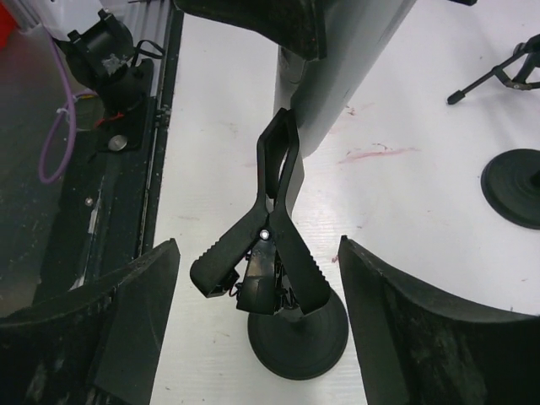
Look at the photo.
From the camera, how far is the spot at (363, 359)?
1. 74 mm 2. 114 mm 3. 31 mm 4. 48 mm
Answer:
2.
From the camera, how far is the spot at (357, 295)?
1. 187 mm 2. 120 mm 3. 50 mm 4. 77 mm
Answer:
2.
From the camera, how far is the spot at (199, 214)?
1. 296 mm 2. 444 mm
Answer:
2.
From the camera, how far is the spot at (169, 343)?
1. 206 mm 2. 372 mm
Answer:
2.
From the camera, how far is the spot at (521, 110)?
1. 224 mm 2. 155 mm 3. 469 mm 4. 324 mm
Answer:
3.
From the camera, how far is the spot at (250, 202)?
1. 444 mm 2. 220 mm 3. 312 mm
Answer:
1.
